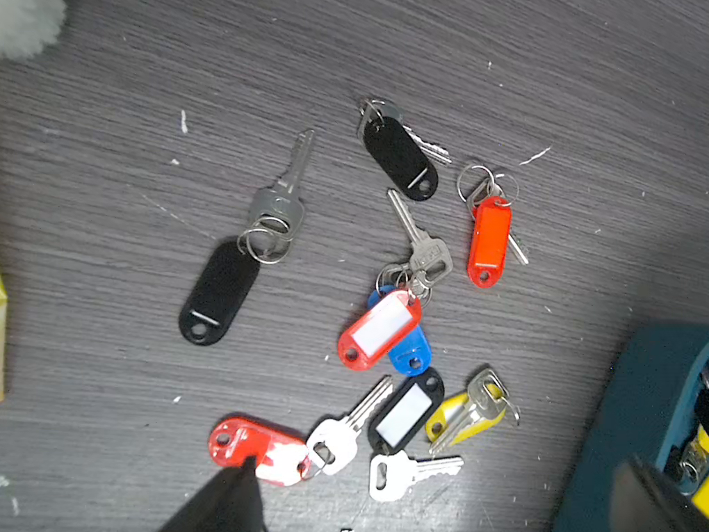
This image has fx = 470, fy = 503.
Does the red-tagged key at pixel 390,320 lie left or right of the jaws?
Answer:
left
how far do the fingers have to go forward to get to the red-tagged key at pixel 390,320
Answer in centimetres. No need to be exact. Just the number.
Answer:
13
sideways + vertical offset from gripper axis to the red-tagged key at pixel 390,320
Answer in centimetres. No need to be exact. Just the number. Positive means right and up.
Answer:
(-2, -6)
